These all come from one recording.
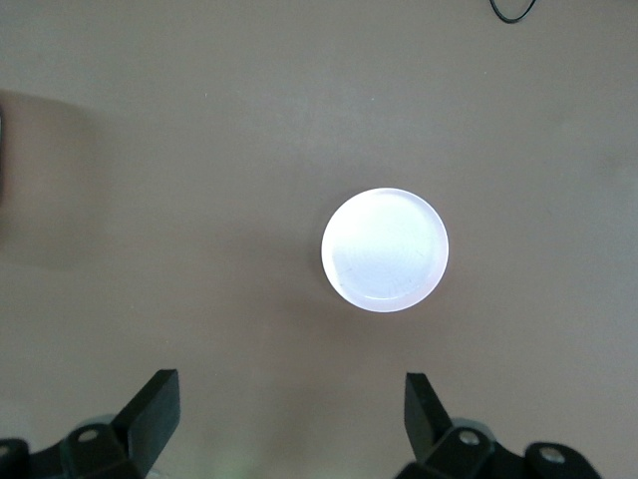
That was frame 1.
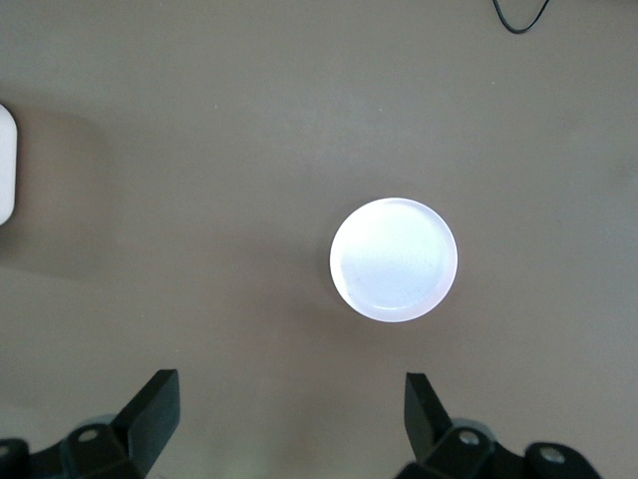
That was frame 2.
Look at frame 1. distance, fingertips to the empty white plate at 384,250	42.6 centimeters
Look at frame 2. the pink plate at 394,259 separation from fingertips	42.8 centimeters
